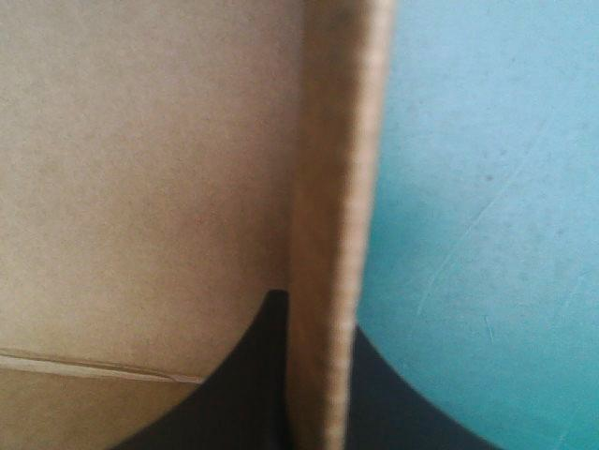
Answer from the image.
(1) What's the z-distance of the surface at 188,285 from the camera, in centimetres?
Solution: 17.2 cm
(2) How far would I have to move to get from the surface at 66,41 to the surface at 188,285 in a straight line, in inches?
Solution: 3.7 in
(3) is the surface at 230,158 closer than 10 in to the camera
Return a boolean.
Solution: true
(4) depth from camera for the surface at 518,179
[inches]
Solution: 6.3 in
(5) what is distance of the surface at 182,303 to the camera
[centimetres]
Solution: 17.3 cm
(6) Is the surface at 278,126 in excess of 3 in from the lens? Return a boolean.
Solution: true
